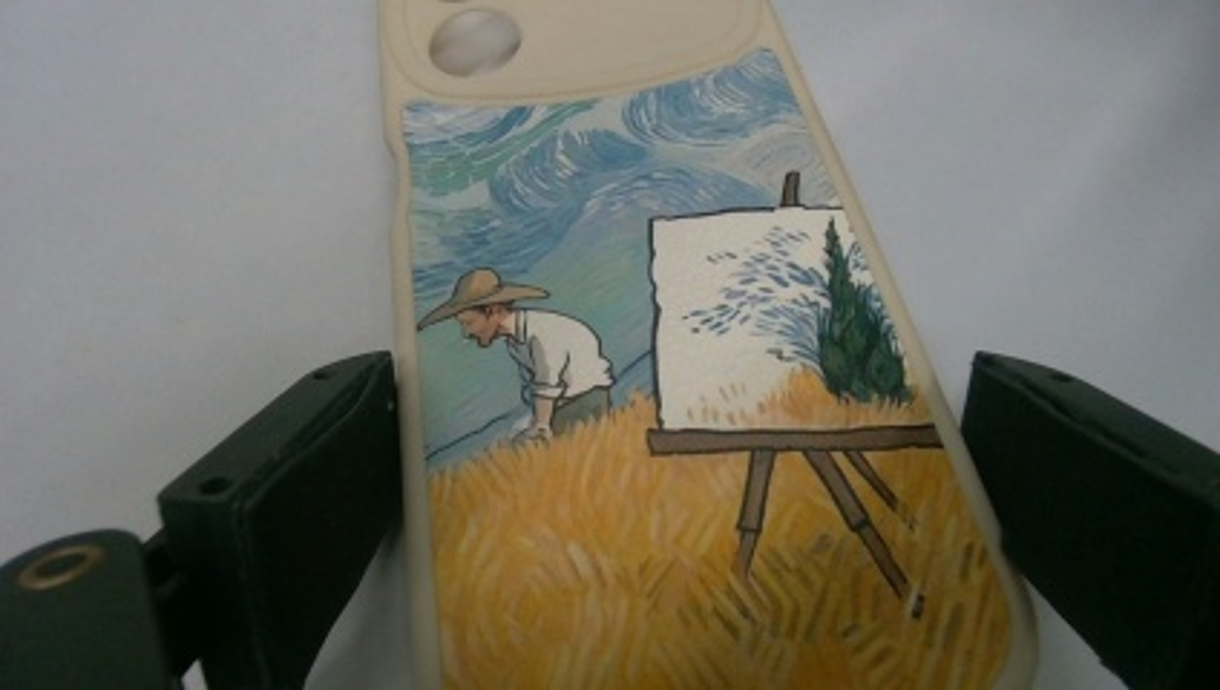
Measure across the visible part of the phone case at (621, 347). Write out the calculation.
True span ≈ 7.3 cm
Edge pixels: (399, 358), (913, 333)
Apparent span = √((913 − 399)² + (358 − 333)²) = 515 px
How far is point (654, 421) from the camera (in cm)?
8.1
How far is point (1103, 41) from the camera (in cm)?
14.1
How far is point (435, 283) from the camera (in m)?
0.095
